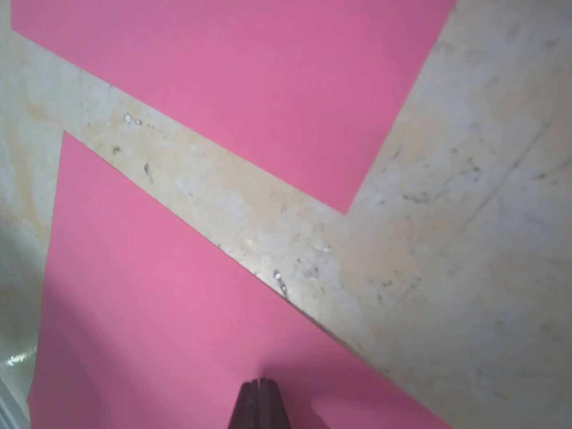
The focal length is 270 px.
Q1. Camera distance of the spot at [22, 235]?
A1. I'd estimate 0.147 metres.

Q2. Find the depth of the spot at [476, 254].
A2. Roughly 0.065 metres from the viewpoint.

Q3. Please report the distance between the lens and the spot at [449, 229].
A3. Roughly 0.067 metres.

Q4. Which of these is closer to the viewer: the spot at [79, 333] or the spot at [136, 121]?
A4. The spot at [136, 121].

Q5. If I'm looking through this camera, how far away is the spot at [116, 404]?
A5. Approximately 0.128 metres.

